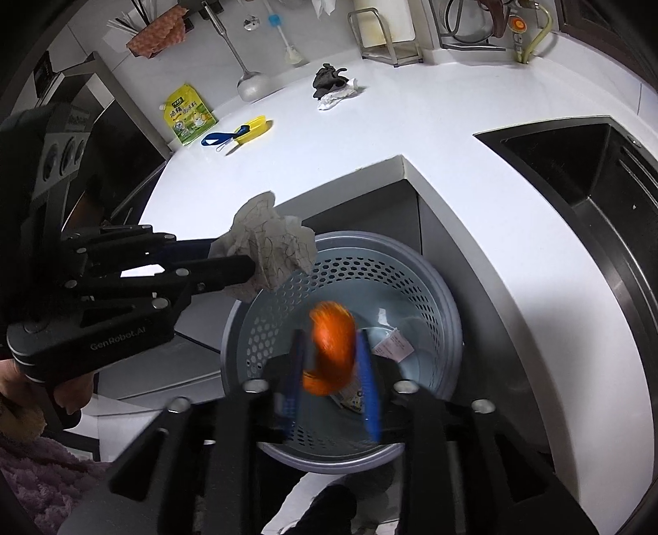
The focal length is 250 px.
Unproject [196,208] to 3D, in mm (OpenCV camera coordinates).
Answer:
(-203, -110, 332)

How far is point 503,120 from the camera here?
0.222 m

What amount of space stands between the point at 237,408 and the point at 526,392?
0.220 metres

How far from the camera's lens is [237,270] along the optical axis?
14.0 centimetres

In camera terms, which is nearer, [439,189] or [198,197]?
[439,189]

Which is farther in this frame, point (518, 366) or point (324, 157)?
point (324, 157)

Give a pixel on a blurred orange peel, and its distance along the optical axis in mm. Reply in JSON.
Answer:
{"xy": [330, 345], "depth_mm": 113}

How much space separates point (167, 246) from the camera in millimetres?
130

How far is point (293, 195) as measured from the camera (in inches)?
10.15

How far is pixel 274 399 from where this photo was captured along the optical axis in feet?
0.237

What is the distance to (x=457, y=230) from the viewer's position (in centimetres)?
19.3

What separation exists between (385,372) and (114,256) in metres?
0.160

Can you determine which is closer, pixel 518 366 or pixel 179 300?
pixel 179 300

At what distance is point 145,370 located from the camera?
22.75 inches

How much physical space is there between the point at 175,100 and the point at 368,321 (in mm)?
807

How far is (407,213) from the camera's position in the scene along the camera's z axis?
0.336m

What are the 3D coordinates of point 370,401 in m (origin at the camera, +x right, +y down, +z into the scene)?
(0.013, 0.040, 0.076)

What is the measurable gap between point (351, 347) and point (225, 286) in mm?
80
